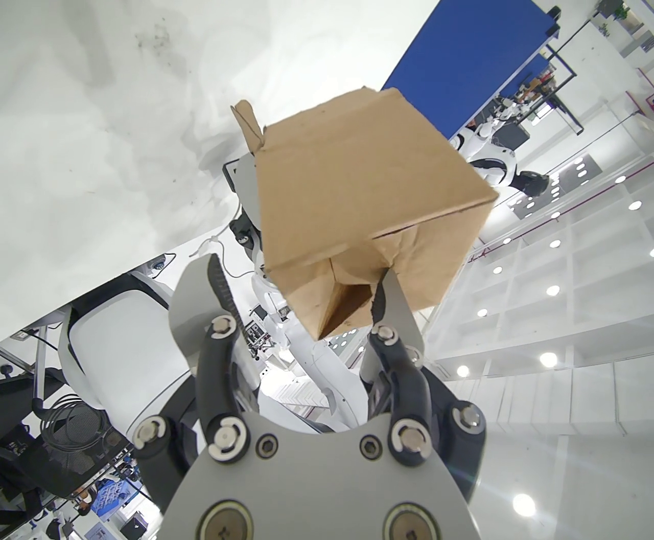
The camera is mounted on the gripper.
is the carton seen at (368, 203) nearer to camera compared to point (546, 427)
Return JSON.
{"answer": true}
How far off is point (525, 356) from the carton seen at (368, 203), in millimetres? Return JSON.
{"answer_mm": 6840}
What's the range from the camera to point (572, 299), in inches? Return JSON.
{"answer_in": 187.3}
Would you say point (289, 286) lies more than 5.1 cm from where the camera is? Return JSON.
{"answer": true}
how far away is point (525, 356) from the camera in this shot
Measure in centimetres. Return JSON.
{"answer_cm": 501.9}
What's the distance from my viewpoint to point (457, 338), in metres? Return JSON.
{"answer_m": 6.632}
